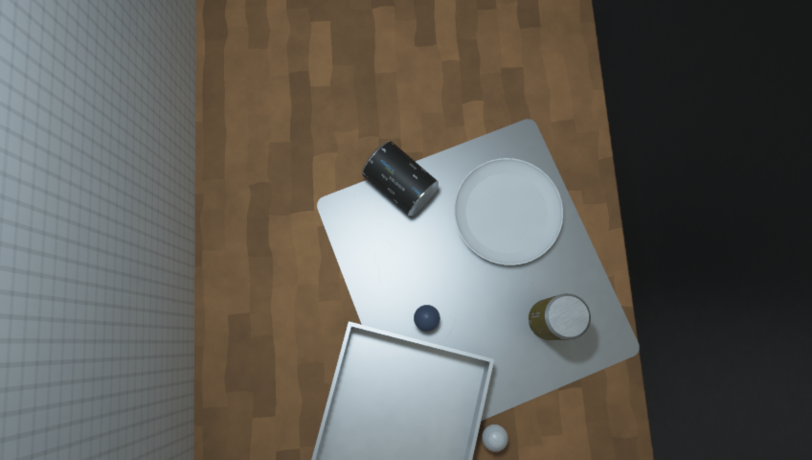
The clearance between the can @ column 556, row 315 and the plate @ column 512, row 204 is 0.06 metres.
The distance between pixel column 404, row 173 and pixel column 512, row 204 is 0.20 metres.
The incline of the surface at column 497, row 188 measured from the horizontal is 0°.
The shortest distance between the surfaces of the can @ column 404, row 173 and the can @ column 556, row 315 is 0.24 metres.
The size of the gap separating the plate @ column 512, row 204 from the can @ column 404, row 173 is 0.03 metres.
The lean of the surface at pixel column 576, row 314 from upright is 90°.
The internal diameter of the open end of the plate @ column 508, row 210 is 0.18 metres.
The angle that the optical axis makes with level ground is 79°.
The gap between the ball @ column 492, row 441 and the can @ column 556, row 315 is 0.15 metres.
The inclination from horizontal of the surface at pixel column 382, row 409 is 0°.
